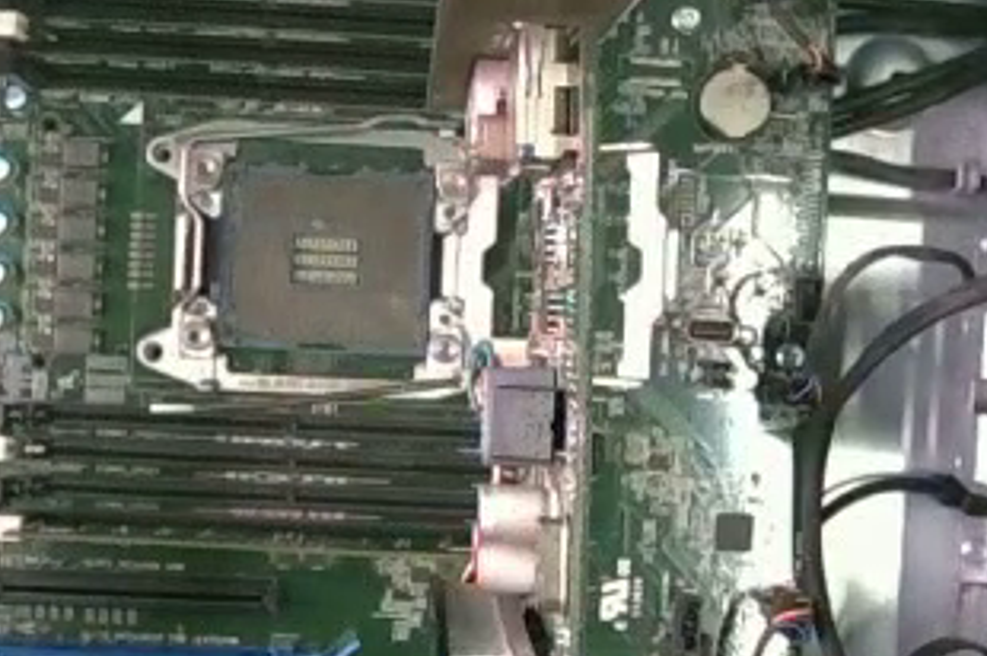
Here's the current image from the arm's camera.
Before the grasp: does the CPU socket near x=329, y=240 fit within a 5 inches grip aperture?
Yes.

